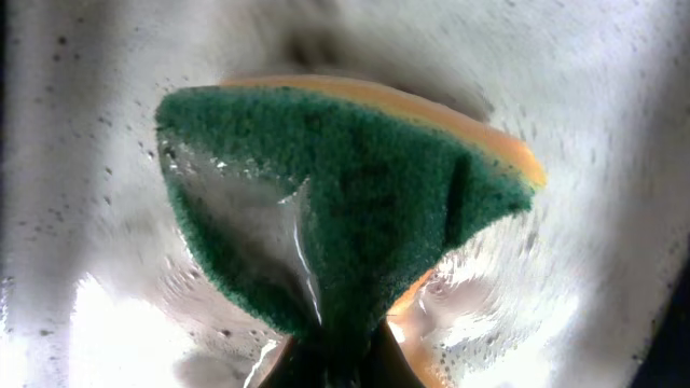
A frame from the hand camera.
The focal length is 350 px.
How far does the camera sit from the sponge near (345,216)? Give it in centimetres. 7.7 centimetres
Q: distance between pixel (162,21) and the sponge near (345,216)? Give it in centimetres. 6.7 centimetres
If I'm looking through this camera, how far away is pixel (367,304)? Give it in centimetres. 7.8 centimetres
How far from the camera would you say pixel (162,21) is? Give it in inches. 3.4 inches
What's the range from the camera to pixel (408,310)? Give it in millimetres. 103 millimetres
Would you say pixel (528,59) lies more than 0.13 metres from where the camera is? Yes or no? no
